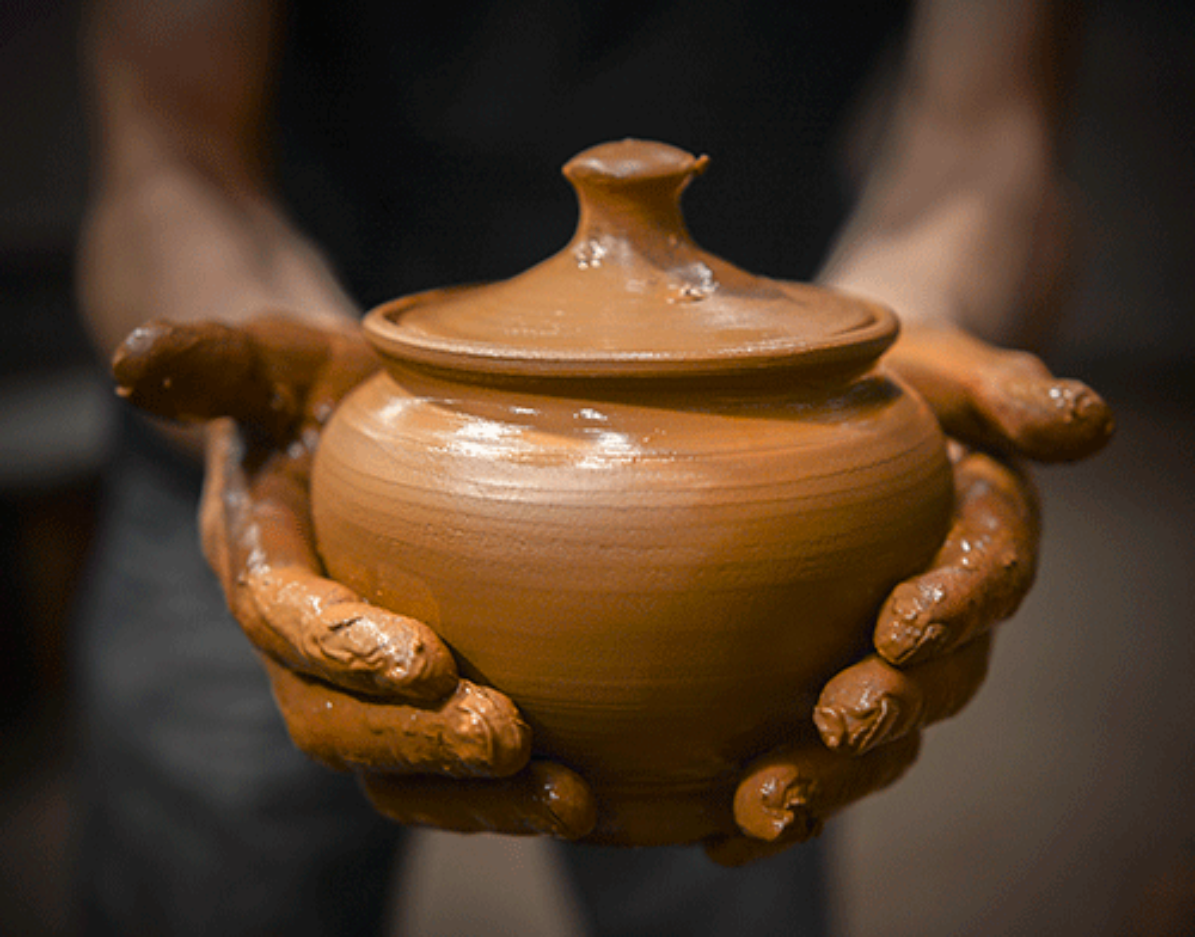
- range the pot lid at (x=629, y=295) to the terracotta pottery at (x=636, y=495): 5.7 centimeters
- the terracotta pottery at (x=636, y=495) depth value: 40.6 centimeters
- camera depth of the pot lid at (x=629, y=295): 43.8 centimeters
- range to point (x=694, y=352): 40.9 centimeters
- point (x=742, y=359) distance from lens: 41.0 centimeters
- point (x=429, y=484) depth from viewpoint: 42.1 centimeters
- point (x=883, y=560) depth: 42.5 centimeters
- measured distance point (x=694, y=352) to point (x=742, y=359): 1.1 centimeters
